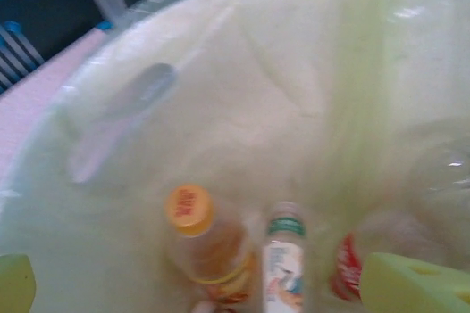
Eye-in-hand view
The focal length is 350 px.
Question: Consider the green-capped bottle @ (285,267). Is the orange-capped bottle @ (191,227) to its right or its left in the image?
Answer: left

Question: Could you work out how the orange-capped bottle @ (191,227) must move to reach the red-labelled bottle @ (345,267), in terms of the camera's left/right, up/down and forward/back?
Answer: right 12.7 cm, down 4.7 cm, forward 5.3 cm

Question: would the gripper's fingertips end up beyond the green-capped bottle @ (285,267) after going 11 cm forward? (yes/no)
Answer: no

